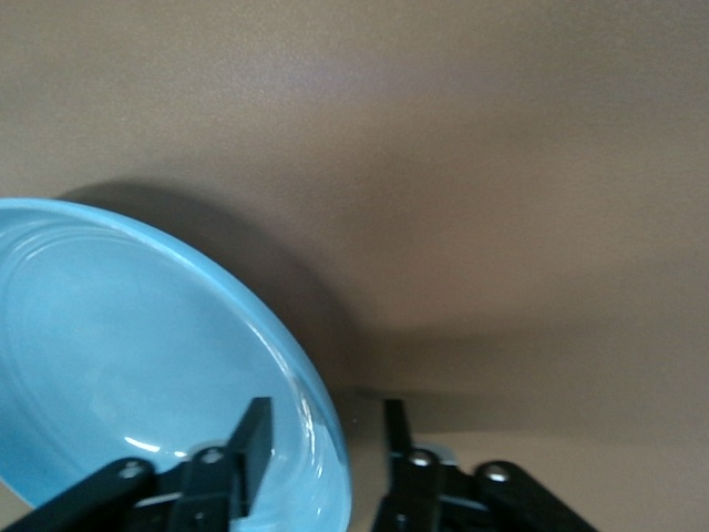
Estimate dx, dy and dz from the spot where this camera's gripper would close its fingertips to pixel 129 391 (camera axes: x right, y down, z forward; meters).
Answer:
(-0.090, -0.005, 0.024)

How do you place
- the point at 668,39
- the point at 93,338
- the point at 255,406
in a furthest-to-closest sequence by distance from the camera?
1. the point at 93,338
2. the point at 255,406
3. the point at 668,39

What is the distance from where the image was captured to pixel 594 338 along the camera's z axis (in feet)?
0.422

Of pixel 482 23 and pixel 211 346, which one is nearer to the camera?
pixel 482 23

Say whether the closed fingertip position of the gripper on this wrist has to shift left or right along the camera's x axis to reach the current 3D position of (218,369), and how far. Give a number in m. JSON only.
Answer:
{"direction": "left", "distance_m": 0.043}

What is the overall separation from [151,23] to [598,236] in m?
0.139

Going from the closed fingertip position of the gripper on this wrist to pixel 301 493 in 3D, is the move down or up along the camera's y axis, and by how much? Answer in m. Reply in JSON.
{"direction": "down", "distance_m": 0.034}

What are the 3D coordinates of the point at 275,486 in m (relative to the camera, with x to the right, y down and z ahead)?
(-0.035, 0.093, 0.181)

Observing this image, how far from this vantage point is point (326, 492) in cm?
16.7

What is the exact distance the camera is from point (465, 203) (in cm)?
12.1

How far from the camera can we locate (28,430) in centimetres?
21.3

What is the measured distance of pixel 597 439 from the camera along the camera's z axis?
144mm

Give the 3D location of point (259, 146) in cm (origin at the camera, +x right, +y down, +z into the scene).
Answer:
(-2.9, -3.6, 12.9)

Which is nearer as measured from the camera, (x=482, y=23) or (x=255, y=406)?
(x=482, y=23)

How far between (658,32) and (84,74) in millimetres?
157

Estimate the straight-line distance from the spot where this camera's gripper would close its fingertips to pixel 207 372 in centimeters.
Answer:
5.2

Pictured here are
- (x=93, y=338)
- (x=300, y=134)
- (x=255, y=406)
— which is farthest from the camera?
(x=93, y=338)

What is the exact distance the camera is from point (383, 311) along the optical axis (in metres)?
0.143

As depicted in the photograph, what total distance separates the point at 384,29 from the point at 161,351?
142 mm

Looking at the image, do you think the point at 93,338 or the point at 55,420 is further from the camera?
the point at 55,420

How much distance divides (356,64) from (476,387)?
0.357 feet

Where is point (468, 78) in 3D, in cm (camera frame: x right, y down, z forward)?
(2.8, -4.8, 10.7)

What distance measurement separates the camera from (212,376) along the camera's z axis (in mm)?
169

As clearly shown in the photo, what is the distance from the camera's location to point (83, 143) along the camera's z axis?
0.144 meters

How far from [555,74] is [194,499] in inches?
5.09

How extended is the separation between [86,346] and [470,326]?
0.158m

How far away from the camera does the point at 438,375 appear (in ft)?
0.488
